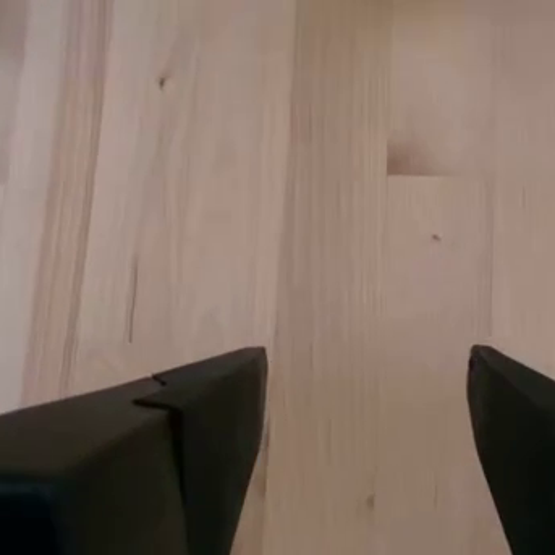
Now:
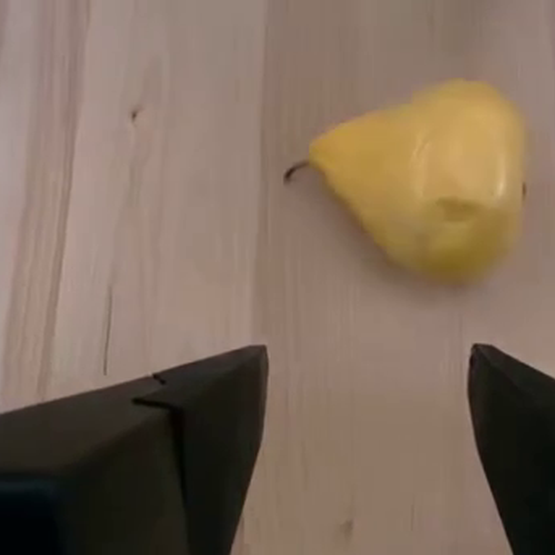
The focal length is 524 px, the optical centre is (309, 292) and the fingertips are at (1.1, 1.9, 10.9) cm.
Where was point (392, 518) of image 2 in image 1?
[415, 495]
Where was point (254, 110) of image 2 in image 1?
[284, 79]
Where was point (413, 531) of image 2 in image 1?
[436, 508]
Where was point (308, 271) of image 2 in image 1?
[334, 243]
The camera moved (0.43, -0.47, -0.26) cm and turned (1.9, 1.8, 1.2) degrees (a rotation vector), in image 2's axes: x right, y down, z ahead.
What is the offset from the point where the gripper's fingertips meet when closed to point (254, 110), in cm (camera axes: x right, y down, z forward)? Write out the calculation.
Match in image 1: (284, 79)
Lens distortion: small
With the camera's turn undone = (284, 79) rotated by (-1.9, -1.8, -1.2) degrees = (264, 99)
Disparity in y = 99 - 110 = -11 px
Pixels from centre = 99 - 292 = -193 px
Depth = (focal length · move down - pixels from centre · move ahead) / disparity = (524 · (-0.47) - (-193) · (-0.26)) / (-11) = (-246.28 - 50.18) / (-11) = -296.46 / (-11) = 27.0 cm
Right of the camera = (x - centre x) · depth / focal length = (254 - 309) · 27.0 / 524 = -2.8 cm
Down from the camera = (y - centre y) · depth / focal length = (110 - 292) · 27.0 / 524 = -9.4 cm
Offset = (right, down, depth) - fingertips = (-2.8, -9.4, 27.0) - (1.1, 1.9, 10.9) = (-3.9, -11.3, 16.1) cm
Between the fingers? no
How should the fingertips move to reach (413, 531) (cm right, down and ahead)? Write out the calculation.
Match in image 1: (436, 508)
Lens distortion: small
With the camera's turn undone = (436, 508) rotated by (-1.9, -1.8, -1.2) degrees = (425, 524)
Disparity in x = 425 - 413 = 12 px
Pixels from centre = 425 - 309 = 116 px
Depth = (focal length · move right - pixels from centre · move ahead) / disparity = (524 · 0.43 - 116 · (-0.26)) / 12 = (225.32 - (-30.16)) / 12 = 255.48 / 12 = 21.3 cm
Right of the camera = (x - centre x) · depth / focal length = (413 - 309) · 21.3 / 524 = 4.2 cm
Down from the camera = (y - centre y) · depth / focal length = (531 - 292) · 21.3 / 524 = 9.7 cm
Offset = (right, down, depth) - fingertips = (4.2, 9.7, 21.3) - (1.1, 1.9, 10.9) = (3.1, 7.8, 10.4) cm
Between the fingers? no
